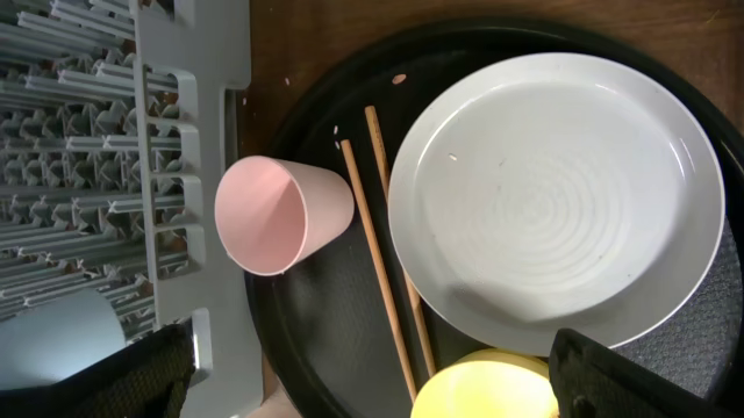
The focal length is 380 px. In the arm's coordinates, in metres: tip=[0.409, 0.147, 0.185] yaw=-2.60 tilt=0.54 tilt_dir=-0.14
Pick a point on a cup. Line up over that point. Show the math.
Cup: pixel (285, 199)
Spot straight below the gripper: (483, 234)
Error right in the image ≈ -0.139 m
Error up in the image ≈ 0.023 m
Image right, in the arm's axes = (cos(yaw), sin(yaw)) = (cos(-2.60), sin(-2.60)) = (-0.857, -0.516)
Image up, in the arm's axes = (-sin(yaw), cos(yaw)) = (0.516, -0.857)
Move = error right × image right + error up × image up = -0.139 × (-0.857, -0.516) + 0.023 × (0.516, -0.857) = (0.131, 0.052) m
New position = tip + move = (0.409, 0.147) + (0.131, 0.052) = (0.540, 0.199) m
Distance to move = √(0.131² + 0.052²) = 0.141 m
Lined up already (within 0.02 m)? 0.141 ≥ 0.02, so no
